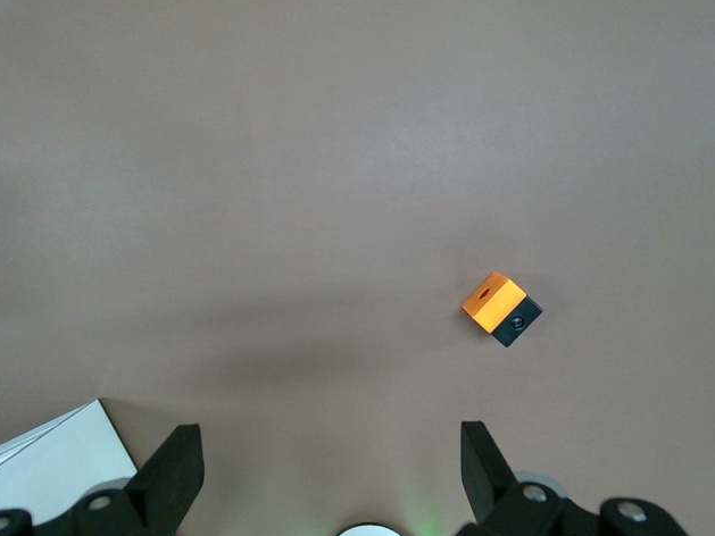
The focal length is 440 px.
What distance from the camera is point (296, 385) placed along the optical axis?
2.248 feet

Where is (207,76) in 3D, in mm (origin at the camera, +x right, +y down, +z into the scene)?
(-214, -273, 625)

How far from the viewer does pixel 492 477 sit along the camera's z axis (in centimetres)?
11.4

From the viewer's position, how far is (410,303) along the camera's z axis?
2.172ft

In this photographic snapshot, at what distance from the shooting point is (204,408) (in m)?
0.695

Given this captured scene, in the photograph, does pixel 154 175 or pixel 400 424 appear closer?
pixel 154 175

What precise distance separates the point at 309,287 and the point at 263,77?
30.9cm

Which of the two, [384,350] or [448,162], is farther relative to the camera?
[384,350]

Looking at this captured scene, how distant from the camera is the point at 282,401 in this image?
2.262 feet

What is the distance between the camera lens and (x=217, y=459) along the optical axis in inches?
27.82

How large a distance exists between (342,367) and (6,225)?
0.553m

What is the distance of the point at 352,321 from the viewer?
0.669 m

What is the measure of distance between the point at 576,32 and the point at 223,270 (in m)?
0.608

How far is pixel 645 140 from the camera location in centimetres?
61.8

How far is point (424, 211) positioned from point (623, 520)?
56.9 centimetres

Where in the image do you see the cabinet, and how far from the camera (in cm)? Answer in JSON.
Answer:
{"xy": [52, 450], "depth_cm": 57.2}

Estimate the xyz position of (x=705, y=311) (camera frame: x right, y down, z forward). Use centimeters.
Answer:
(52.2, 6.6, 65.0)
